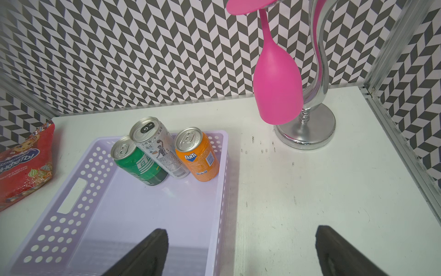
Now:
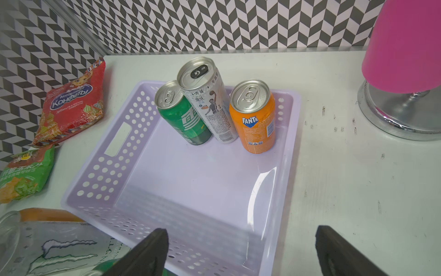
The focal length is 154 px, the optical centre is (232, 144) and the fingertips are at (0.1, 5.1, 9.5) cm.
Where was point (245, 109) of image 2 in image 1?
[186, 149]
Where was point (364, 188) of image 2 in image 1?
[284, 189]
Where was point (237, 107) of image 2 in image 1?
[180, 148]
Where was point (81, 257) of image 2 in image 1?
out of view
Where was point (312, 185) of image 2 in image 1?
[250, 196]
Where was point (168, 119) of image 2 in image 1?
[124, 167]
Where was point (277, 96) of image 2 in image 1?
[213, 135]
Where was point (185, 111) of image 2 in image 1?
[139, 158]
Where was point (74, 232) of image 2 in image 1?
out of view
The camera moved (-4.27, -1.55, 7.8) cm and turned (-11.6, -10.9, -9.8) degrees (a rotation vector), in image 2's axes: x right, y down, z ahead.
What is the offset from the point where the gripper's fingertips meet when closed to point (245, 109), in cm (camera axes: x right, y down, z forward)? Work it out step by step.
Same point in image 1: (186, 149)
Lens distortion: small
With the camera's turn undone = (186, 149) rotated by (11.6, 10.9, 9.8) degrees = (218, 113)
Shift in x = 218 - 245 = -27 px
Pixels from centre = 218 - 232 = -14 px
Depth = (focal length * move right - pixels from centre * move ahead) / shift = (154 * (-4.27) - (-14) * 7.8) / (-27) = (-657.58 - (-109.2)) / (-27) = -548.38 / (-27) = 20.3 cm
Right of the camera ~ 1.8 cm
Down from the camera ~ -4.3 cm
From the fingertips = (right, down, depth) - fingertips = (1.8, -4.3, 20.3) - (0.1, 5.1, 9.5) = (1.7, -9.4, 10.8) cm
Would the fingertips close on that exact spot? no
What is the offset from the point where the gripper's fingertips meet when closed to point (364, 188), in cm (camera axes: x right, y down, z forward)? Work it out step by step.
Same point in image 1: (284, 189)
Lens distortion: small
With the camera's turn undone = (284, 189) rotated by (11.6, 10.9, 9.8) degrees = (310, 170)
Shift in x = 310 - 364 = -54 px
Pixels from centre = 310 - 232 = 78 px
Depth = (focal length * move right - pixels from centre * move ahead) / shift = (154 * (-4.27) - 78 * 7.8) / (-54) = (-657.58 - 608.4) / (-54) = -1265.98 / (-54) = 23.4 cm
Right of the camera ~ 20.0 cm
Down from the camera ~ 6.2 cm
From the fingertips = (right, down, depth) - fingertips = (20.0, 6.2, 23.4) - (0.1, 5.1, 9.5) = (19.9, 1.1, 13.9) cm
Would the fingertips close on that exact spot? no
